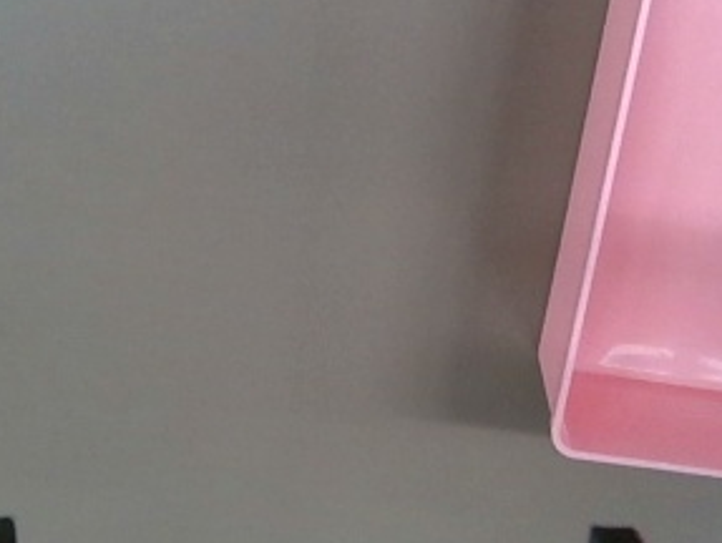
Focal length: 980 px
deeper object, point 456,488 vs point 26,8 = point 456,488
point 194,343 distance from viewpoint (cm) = 61
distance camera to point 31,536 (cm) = 65
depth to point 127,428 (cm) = 63
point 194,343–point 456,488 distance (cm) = 19
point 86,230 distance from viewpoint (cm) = 59
